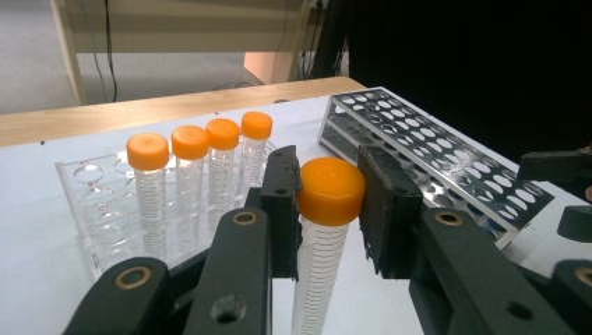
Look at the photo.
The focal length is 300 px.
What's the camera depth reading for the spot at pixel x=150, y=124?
0.378 meters
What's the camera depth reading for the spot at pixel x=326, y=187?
0.092 meters
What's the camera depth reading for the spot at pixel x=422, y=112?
0.590 meters
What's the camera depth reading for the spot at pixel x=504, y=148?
1.024 meters
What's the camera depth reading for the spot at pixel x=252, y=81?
2.184 meters
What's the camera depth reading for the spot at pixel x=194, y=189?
0.194 meters
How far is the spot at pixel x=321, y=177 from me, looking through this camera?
0.095 meters
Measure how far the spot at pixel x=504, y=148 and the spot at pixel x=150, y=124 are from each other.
1.102 meters
